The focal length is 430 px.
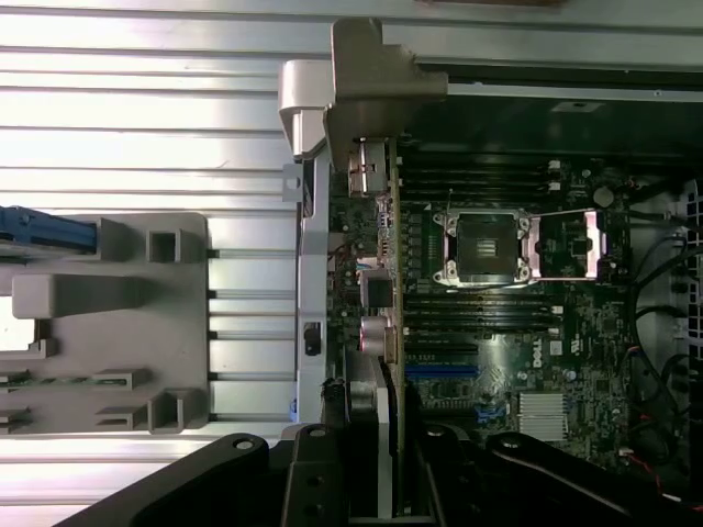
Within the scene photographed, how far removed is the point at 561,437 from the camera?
0.403m

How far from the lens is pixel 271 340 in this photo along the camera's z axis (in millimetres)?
420

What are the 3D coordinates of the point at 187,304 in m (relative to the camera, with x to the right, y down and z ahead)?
(-0.157, 0.035, 0.416)

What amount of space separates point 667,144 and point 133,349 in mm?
523

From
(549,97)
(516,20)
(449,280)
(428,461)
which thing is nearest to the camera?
(428,461)

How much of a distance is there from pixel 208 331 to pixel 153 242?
10.0 cm

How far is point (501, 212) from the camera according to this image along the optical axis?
0.412 metres

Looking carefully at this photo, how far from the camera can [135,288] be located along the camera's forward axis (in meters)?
0.406

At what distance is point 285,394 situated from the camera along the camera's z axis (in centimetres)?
41.9

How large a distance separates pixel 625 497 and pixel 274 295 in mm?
363

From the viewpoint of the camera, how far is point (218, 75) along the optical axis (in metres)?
0.429

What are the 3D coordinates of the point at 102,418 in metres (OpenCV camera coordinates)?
(-0.226, 0.137, 0.391)

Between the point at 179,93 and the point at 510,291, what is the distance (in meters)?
0.377

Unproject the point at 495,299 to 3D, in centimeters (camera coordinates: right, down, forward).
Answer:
(13.8, 2.9, 40.9)

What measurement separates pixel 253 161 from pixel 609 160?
0.348 meters

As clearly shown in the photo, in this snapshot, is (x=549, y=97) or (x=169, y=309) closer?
(x=549, y=97)

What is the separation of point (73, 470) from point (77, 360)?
10.9 centimetres

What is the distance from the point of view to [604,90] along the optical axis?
269 millimetres

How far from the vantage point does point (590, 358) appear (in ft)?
1.347

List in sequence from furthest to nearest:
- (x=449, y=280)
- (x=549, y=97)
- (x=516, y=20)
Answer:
(x=516, y=20) > (x=449, y=280) > (x=549, y=97)

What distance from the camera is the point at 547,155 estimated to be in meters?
0.411

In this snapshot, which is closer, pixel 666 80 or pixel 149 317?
pixel 666 80

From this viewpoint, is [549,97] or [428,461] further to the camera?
[549,97]
